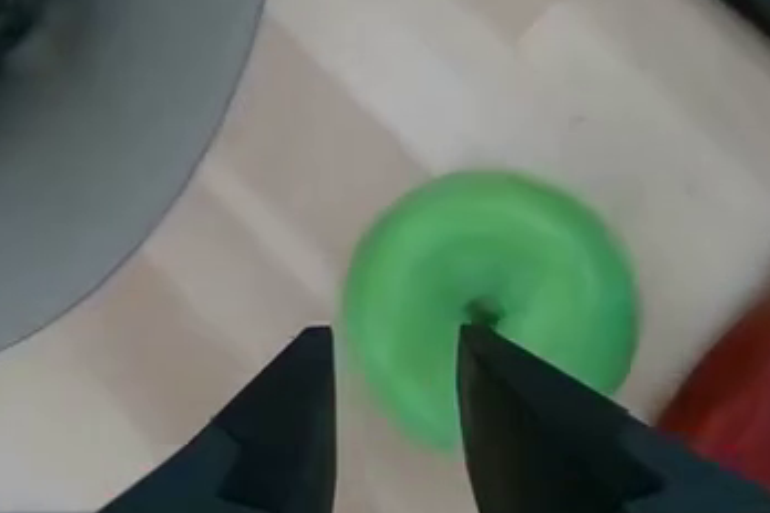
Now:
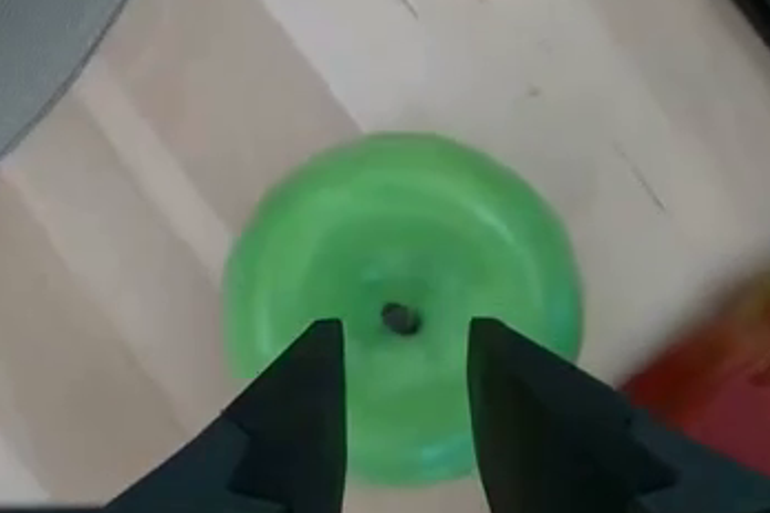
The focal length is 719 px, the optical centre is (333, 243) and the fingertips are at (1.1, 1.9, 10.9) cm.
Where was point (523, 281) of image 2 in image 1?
[578, 276]
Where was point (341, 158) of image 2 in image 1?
[419, 197]
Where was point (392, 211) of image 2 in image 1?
[466, 233]
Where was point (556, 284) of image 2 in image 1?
[610, 274]
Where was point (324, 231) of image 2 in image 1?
[413, 256]
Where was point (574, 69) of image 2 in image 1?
[608, 98]
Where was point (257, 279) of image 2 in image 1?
[366, 298]
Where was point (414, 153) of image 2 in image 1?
[479, 186]
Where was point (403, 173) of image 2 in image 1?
[470, 202]
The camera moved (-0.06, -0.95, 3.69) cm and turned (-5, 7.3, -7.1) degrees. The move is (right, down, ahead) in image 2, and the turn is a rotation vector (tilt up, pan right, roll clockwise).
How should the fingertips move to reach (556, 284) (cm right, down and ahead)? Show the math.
Same point in image 1: (610, 274)
Lens distortion: small
With the camera's turn undone = (610, 274) rotated by (5, -7.3, 7.1) degrees = (507, 238)
Disparity in x = 507 - 556 = -49 px
Pixels from centre = 507 - 333 = 174 px
Depth = (focal length × move right - pixels from centre × move ahead) / disparity = (719 × (-0.06) - 174 × 3.69) / (-49) = (-43.14 - 642.06) / (-49) = -685.2 / (-49) = 14.0 cm
Right of the camera = (x - centre x) × depth / focal length = (556 - 333) × 14.0 / 719 = 4.3 cm
Down from the camera = (y - centre y) × depth / focal length = (284 - 243) × 14.0 / 719 = 0.8 cm
From the fingertips = (right, down, depth) - fingertips = (4.3, 0.8, 14.0) - (1.1, 1.9, 10.9) = (3.2, -1.1, 3.1) cm
Would the fingertips close on that exact spot? no
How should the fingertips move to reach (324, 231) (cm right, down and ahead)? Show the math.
Same point in image 1: (413, 256)
Lens distortion: small
With the camera's turn undone = (413, 256) rotated by (5, -7.3, 7.1) degrees = (323, 197)
Disparity in y = 197 - 231 = -34 px
Pixels from centre = 197 - 243 = -46 px
Depth = (focal length × move down - pixels from centre × move ahead) / disparity = (719 × (-0.95) - (-46) × 3.69) / (-34) = (-683.05 - (-169.74)) / (-34) = -513.31 / (-34) = 15.1 cm
Right of the camera = (x - centre x) × depth / focal length = (324 - 333) × 15.1 / 719 = -0.2 cm
Down from the camera = (y - centre y) × depth / focal length = (231 - 243) × 15.1 / 719 = -0.3 cm
From the fingertips = (right, down, depth) - fingertips = (-0.2, -0.3, 15.1) - (1.1, 1.9, 10.9) = (-1.3, -2.2, 4.2) cm
Would the fingertips close on that exact spot? no
